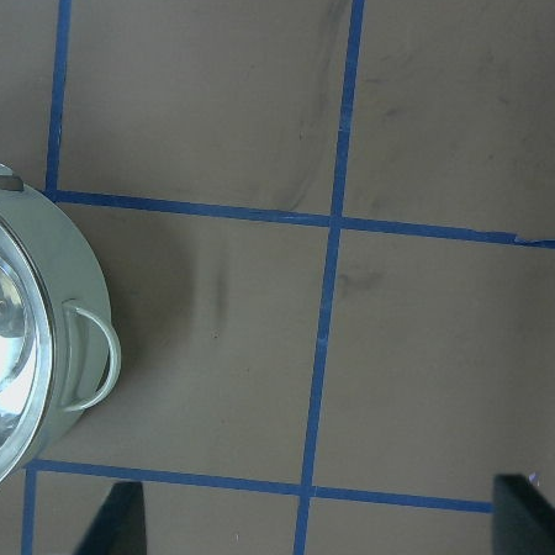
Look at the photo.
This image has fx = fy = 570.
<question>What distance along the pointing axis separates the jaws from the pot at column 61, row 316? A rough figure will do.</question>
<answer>Estimated 21 cm.</answer>
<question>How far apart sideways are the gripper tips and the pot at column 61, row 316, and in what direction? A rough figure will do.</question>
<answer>About 15 cm to the left, I think.</answer>
